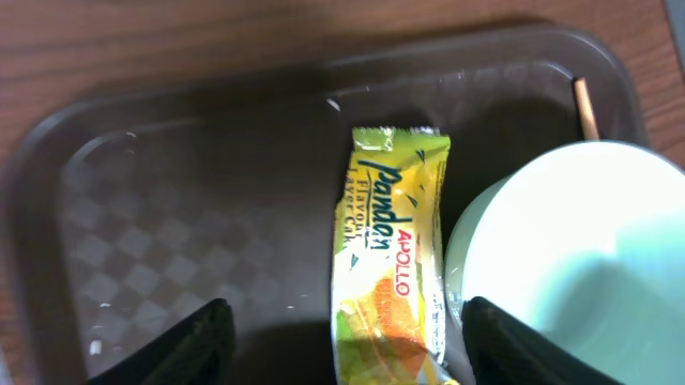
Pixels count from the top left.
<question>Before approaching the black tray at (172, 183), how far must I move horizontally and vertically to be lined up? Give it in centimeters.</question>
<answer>left 8.0 / up 0.4</answer>
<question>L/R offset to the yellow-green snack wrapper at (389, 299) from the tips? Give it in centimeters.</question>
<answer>right 2.1</answer>
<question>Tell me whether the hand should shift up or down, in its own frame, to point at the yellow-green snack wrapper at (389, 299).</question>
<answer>down</answer>
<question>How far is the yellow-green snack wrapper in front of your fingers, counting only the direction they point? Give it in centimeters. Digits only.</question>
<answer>5.1</answer>
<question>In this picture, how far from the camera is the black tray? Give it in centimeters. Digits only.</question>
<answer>16.4</answer>
